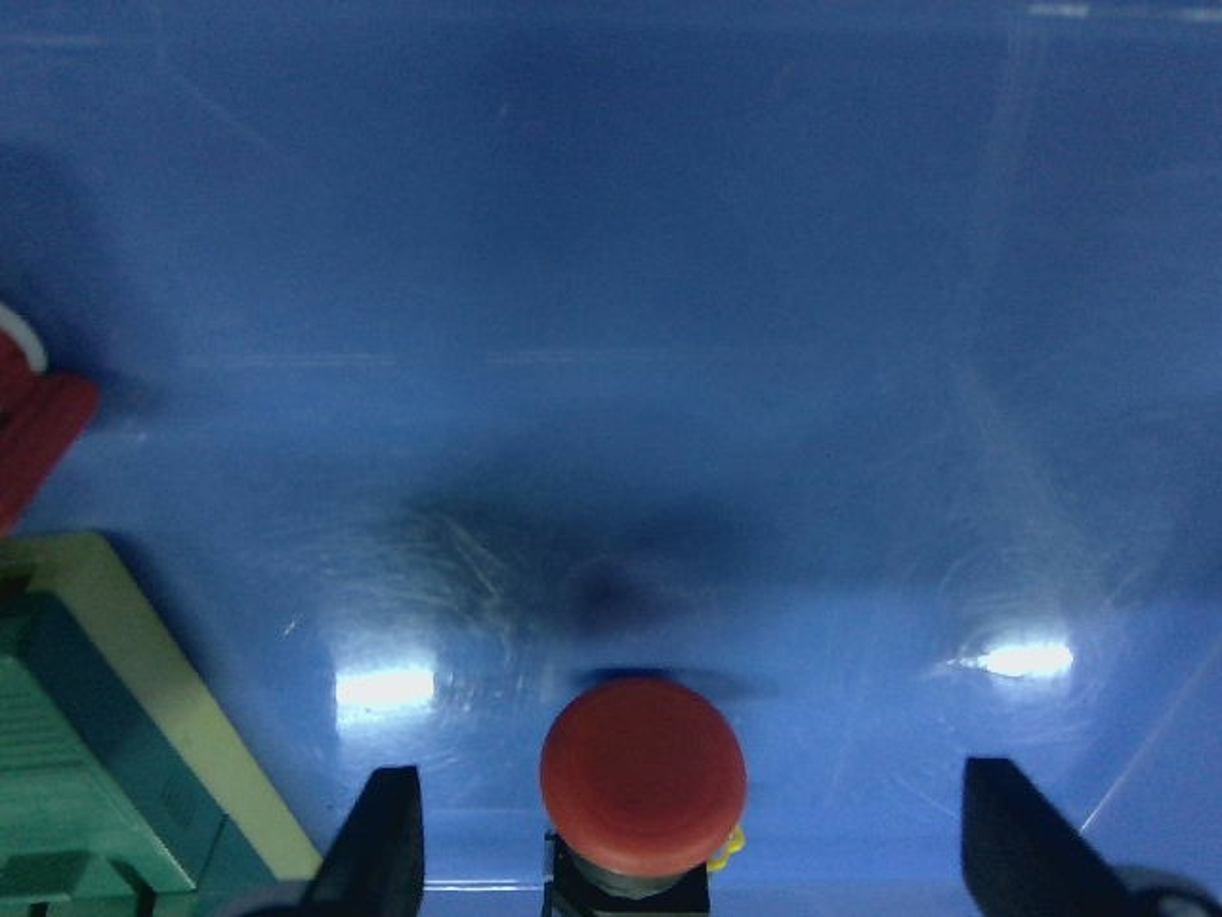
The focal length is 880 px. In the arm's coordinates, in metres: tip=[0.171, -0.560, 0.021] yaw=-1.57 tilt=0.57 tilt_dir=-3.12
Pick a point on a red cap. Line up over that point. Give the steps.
Red cap: pixel (642, 772)
Where the gripper would land: (684, 778)
Offset right in the picture ≈ -0.008 m
Offset up in the picture ≈ 0.002 m
Picture right, in the arm's axes = (cos(yaw), sin(yaw)) = (cos(-1.57), sin(-1.57)) = (0.001, -1.000)
Picture up, in the arm's axes = (-sin(yaw), cos(yaw)) = (1.000, 0.001)
Move = offset right × picture right + offset up × picture up = -0.008 × (0.001, -1.000) + 0.002 × (1.000, 0.001) = (0.002, 0.008) m
Target = tip + move = (0.171, -0.560) + (0.002, 0.008) = (0.173, -0.552) m
Distance to move = √(0.002² + 0.008²) = 0.008 m
Already lined up (within 0.02 m)? 0.008 < 0.02, so yes
